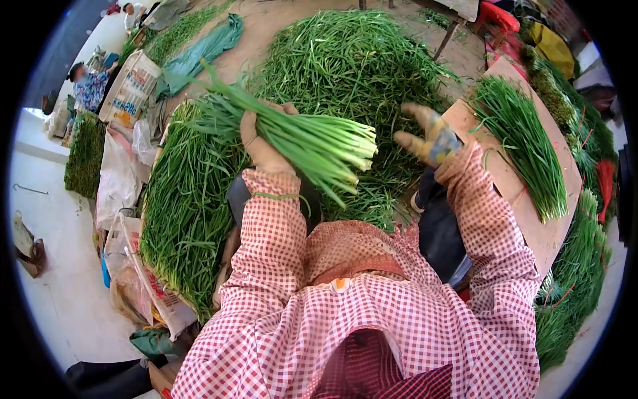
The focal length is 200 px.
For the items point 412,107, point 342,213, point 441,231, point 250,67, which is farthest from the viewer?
point 250,67

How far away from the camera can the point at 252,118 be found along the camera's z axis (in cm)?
29.2

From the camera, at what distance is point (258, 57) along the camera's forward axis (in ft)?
3.17

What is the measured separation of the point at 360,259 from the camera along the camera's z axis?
0.34 meters

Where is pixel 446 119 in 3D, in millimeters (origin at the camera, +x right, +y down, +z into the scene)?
(291, -175, 383)

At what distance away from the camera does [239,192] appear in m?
0.39

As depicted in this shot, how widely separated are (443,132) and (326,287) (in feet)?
0.96

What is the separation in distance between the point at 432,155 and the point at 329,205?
552 millimetres

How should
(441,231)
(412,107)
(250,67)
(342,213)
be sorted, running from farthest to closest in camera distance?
(250,67), (342,213), (441,231), (412,107)

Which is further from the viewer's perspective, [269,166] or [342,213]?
[342,213]

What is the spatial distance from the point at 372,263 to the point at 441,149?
0.714ft

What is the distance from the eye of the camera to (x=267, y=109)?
287 mm

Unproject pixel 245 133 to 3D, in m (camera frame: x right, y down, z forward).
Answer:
(-0.122, -0.099, 0.304)

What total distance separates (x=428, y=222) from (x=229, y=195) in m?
0.43

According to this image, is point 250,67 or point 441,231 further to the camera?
point 250,67

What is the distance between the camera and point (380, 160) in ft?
2.58

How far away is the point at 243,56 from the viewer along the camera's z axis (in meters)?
1.00

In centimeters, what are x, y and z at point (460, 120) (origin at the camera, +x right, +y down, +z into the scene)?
(33.4, -17.7, 38.0)

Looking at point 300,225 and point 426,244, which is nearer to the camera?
point 300,225

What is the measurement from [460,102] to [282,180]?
459 millimetres

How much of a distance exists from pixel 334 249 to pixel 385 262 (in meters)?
0.09

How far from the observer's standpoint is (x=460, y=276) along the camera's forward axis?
1.085ft

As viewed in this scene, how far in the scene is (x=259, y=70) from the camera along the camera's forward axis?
95.0 cm
